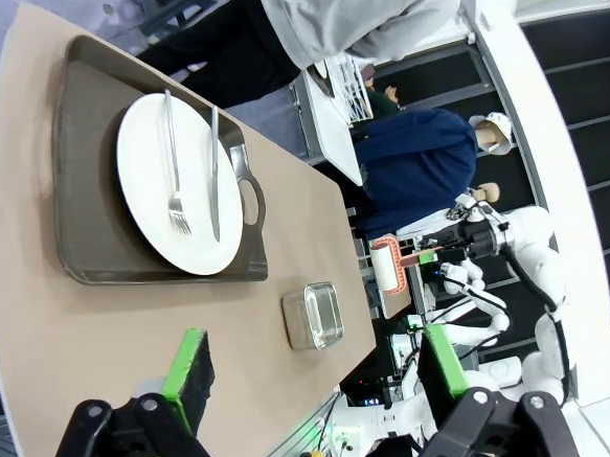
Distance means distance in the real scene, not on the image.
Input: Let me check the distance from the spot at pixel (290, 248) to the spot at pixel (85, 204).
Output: Approx. 50.8 cm
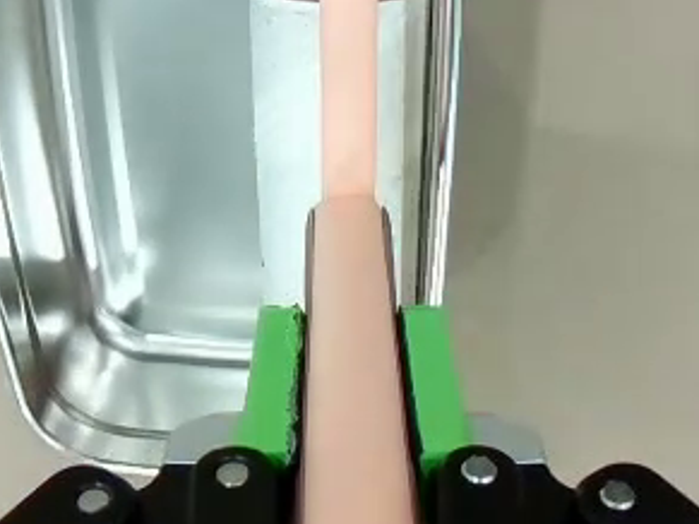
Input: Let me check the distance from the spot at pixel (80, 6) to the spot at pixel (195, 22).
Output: Approx. 3.6 cm
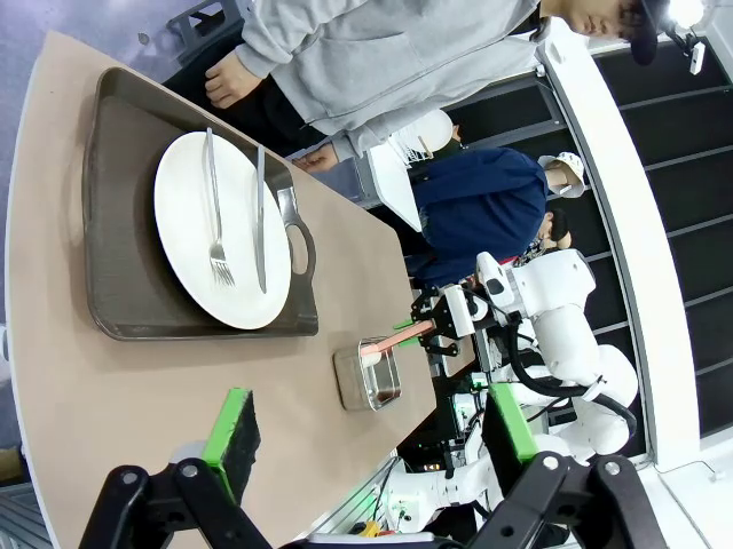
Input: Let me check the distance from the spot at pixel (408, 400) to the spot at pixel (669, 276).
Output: Approx. 365.5 cm
